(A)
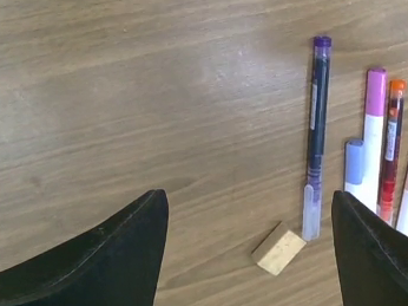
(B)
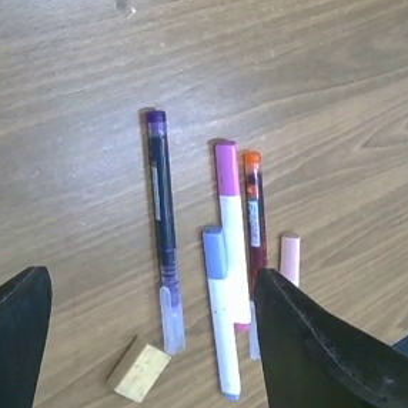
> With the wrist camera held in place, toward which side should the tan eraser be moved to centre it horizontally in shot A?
Left
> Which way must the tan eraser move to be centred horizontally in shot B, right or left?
Right
